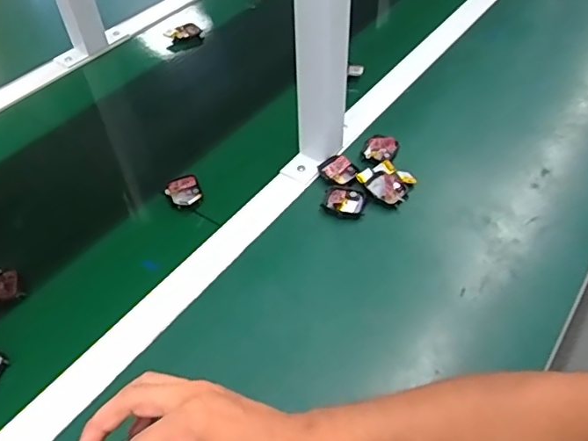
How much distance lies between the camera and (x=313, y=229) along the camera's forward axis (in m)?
0.55

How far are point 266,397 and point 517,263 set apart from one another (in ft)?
0.89

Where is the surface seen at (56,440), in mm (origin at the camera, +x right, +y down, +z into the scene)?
(-192, 178, 420)

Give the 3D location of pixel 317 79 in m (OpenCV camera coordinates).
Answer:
(0.025, -0.146, 0.537)

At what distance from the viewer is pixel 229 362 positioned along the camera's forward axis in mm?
471

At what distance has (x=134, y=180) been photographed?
0.96m

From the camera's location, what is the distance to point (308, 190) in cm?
58.4

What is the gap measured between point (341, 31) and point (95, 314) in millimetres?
363

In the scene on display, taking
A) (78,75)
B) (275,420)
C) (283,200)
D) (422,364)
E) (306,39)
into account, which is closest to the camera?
(275,420)

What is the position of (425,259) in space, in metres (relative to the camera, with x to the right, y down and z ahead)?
(0.133, 0.039, 0.522)

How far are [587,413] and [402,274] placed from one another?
0.666ft

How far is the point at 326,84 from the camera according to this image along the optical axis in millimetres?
540

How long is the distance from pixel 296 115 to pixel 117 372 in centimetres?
32.4

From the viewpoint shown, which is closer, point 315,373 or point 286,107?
point 315,373

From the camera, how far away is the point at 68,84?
33.26 inches

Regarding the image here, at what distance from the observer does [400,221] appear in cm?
55.4

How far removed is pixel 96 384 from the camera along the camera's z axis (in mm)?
447

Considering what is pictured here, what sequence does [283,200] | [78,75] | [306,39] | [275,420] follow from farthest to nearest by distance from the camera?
[78,75], [283,200], [306,39], [275,420]

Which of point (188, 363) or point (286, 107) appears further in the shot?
point (286, 107)

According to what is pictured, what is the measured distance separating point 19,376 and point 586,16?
2.903ft

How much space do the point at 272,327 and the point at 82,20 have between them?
547 millimetres

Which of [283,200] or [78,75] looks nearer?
[283,200]

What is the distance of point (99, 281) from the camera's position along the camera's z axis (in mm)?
520
